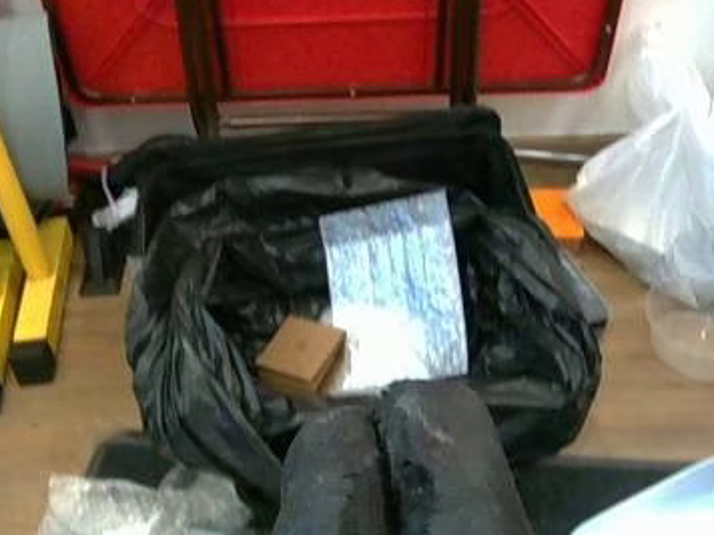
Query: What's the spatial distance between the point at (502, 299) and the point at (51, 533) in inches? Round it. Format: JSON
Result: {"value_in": 24}
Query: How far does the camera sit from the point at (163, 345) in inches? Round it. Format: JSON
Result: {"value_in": 34}
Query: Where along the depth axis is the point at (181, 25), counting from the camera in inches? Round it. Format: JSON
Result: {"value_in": 47}
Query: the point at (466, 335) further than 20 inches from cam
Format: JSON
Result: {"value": true}
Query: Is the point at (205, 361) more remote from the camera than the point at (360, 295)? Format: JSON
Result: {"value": false}
